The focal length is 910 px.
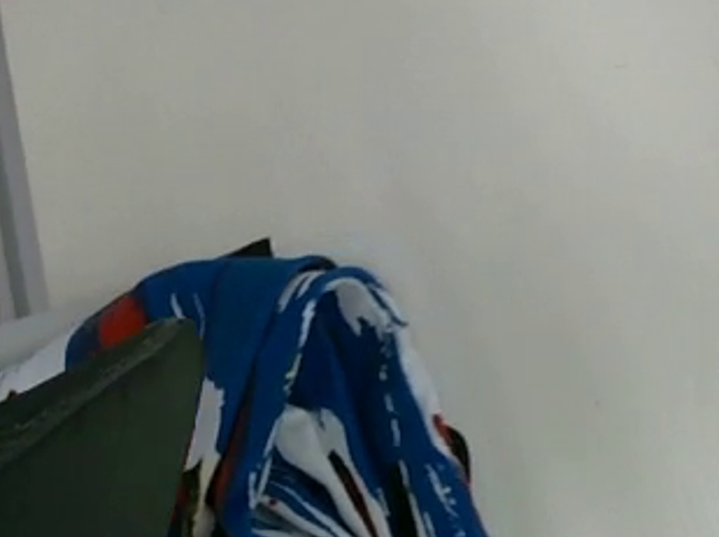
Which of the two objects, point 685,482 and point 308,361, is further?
point 685,482

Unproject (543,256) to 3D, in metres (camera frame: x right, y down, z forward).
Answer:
(0.101, -0.006, 0.492)

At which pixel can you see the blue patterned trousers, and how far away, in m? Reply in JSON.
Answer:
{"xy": [322, 456], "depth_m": 0.319}

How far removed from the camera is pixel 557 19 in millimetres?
530

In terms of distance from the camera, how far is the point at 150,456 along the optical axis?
13.2 cm

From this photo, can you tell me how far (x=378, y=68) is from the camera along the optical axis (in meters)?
0.537

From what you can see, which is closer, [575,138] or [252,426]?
[252,426]

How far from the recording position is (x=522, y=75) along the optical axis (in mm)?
523

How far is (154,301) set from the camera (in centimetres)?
32.7

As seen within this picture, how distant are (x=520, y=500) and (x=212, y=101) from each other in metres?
0.287

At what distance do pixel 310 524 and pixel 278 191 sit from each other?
0.836 feet

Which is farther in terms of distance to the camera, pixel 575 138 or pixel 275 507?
pixel 575 138

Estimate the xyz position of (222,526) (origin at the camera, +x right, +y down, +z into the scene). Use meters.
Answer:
(-0.042, 0.081, 0.296)

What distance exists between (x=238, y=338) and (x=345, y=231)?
0.700 feet

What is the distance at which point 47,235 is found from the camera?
21.04 inches

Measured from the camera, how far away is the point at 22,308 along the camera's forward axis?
1.756ft

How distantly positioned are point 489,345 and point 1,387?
0.241 m

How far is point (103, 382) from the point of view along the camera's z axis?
11.7 centimetres
